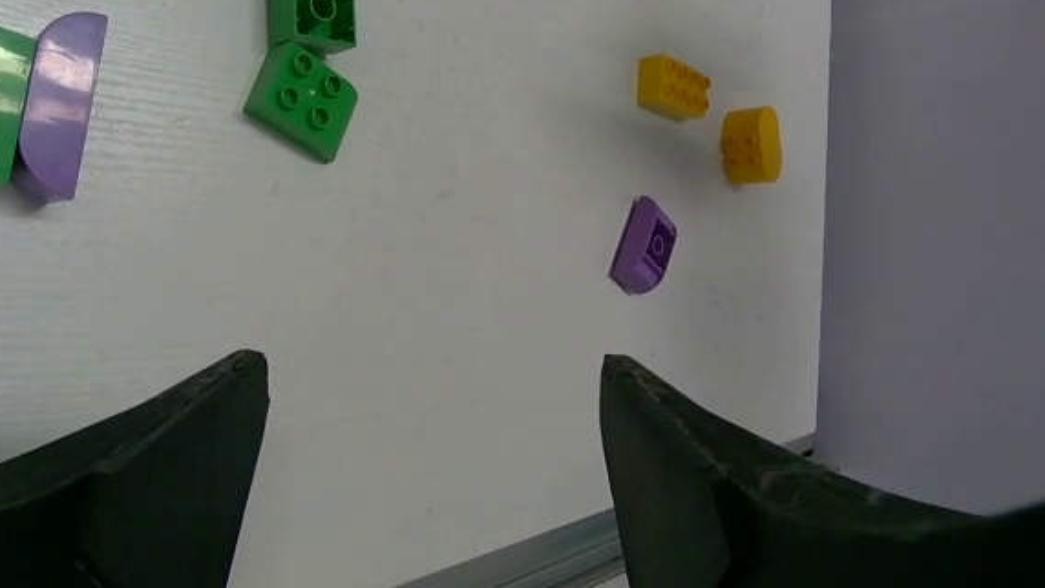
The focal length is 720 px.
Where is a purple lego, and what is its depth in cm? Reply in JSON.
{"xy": [61, 88], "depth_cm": 23.0}
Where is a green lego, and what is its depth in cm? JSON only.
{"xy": [300, 97], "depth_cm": 30.0}
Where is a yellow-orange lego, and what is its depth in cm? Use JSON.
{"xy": [671, 88], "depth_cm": 50.4}
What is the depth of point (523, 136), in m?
0.429
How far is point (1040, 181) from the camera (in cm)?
67.5
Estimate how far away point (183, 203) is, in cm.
29.1
